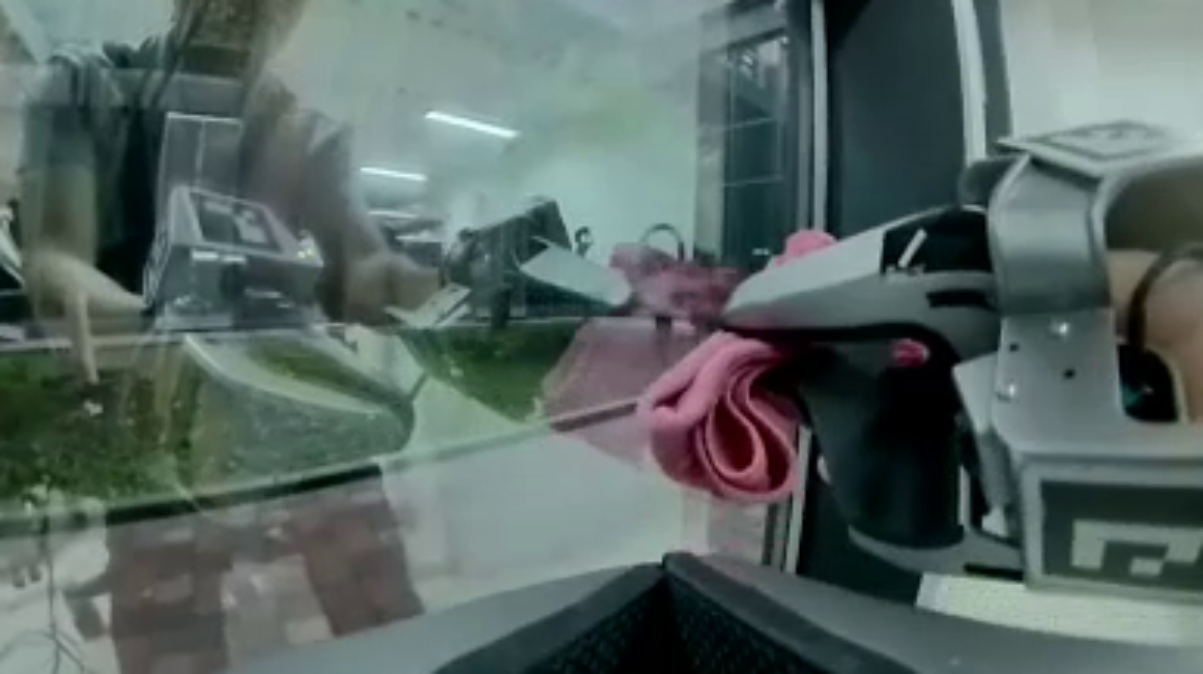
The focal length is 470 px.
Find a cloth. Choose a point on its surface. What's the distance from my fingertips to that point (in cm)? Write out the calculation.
Where the fingertips would meet: pixel (684, 550), depth ≈ 11.0 cm
Cloth: pixel (728, 411), depth ≈ 16.9 cm
Forward = object depth − fingertip depth = 16.9 − 11.0 = 5.9 cm
Right of the fingertips ≈ 2.0 cm
Down from the fingertips ≈ -2.5 cm
Distance = √(forward² + right² + down²) = √(5.9² + 2.0² + (-2.5)²) = 6.7 cm
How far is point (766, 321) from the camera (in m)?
0.172
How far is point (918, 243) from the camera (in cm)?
13.5
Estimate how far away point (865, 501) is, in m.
0.146
